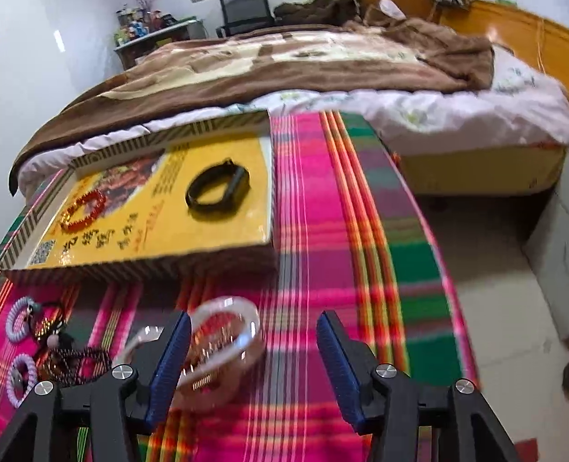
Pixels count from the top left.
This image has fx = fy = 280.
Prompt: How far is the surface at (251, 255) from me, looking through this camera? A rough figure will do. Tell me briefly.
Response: The surface at (251, 255) sits about 187 mm away.

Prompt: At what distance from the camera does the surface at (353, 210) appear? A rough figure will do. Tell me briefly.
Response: Close to 243 mm.

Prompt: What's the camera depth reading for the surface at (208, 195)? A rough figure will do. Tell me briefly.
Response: Roughly 273 mm.

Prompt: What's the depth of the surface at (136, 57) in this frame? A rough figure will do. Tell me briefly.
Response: Approximately 2000 mm.

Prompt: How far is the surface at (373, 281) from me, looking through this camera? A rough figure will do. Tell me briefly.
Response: The surface at (373, 281) sits about 191 mm away.

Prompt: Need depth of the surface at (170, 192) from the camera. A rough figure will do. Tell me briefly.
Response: Close to 287 mm.

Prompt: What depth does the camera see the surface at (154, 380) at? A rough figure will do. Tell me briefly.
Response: The camera is 68 mm from the surface at (154, 380).

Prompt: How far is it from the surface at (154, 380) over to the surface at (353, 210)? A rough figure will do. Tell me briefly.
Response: About 210 mm.

